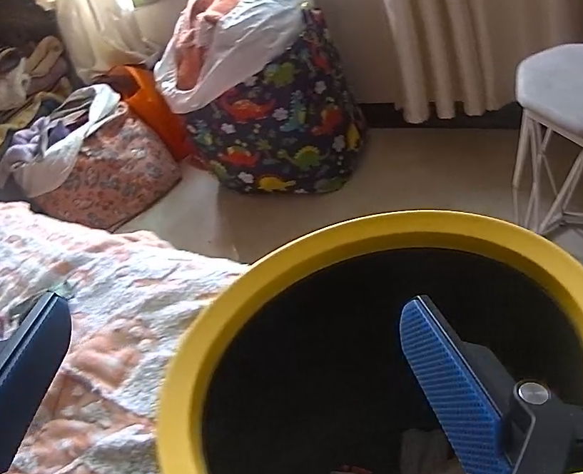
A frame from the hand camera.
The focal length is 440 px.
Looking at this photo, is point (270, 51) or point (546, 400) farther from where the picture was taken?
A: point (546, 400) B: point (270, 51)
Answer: B
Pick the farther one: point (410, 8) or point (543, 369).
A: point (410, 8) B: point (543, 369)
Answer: A
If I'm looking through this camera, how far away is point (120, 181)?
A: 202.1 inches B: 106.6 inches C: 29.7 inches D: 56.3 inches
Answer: D
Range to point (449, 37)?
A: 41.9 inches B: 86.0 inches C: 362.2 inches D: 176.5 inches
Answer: A
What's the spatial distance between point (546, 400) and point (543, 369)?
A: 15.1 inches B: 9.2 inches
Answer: B
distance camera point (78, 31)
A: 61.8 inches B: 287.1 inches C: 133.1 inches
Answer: A
